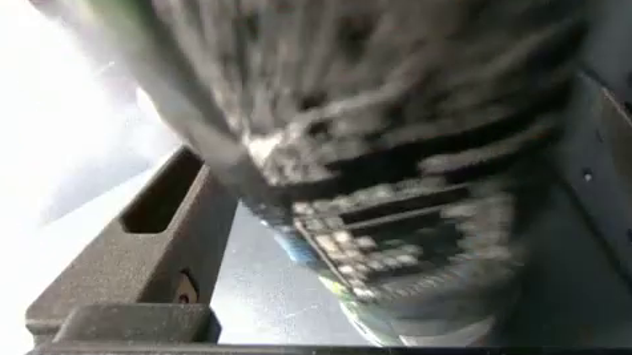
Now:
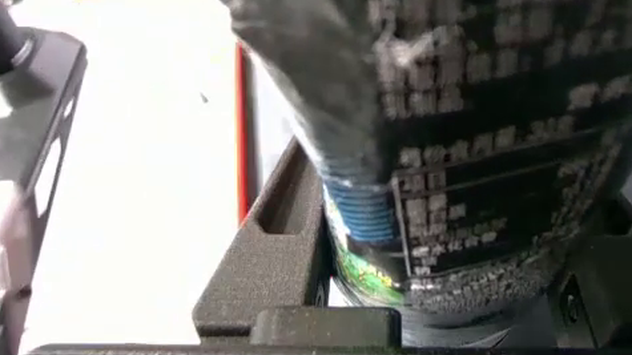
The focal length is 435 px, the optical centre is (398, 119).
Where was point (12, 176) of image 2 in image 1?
out of view
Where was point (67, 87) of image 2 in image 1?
out of view
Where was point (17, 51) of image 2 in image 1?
out of view
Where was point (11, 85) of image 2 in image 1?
out of view
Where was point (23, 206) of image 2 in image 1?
out of view
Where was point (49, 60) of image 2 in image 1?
out of view
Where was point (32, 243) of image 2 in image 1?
out of view
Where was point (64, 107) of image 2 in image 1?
out of view
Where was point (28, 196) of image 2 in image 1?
out of view
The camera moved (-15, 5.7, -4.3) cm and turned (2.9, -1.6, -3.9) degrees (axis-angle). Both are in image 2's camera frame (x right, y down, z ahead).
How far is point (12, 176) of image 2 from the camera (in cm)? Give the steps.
In image 1: out of view, so can't triangulate
Depth ≈ 35.8 cm
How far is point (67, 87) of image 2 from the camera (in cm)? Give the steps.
In image 1: out of view, so can't triangulate
Depth ≈ 43.3 cm
